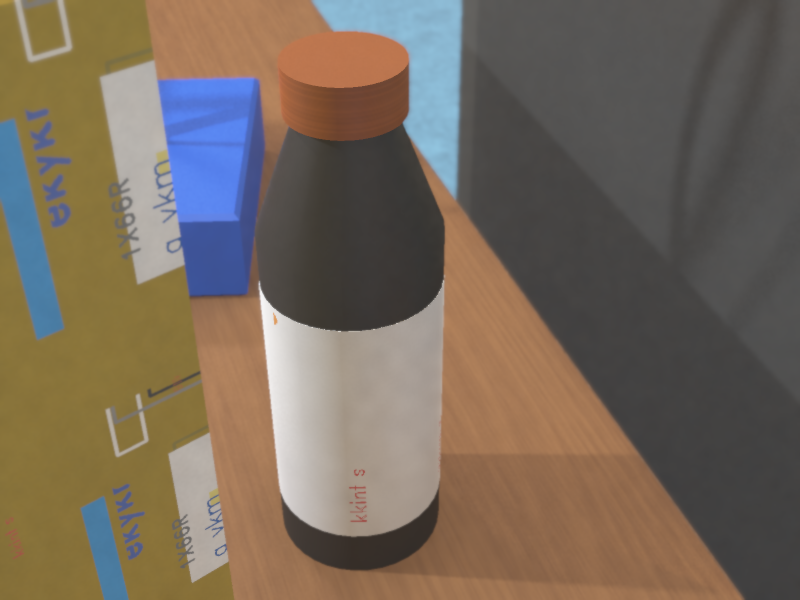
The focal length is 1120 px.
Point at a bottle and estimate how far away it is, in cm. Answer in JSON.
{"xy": [352, 306], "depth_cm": 26.8}
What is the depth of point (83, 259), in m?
0.157
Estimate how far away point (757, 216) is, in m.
0.512
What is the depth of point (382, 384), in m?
0.285
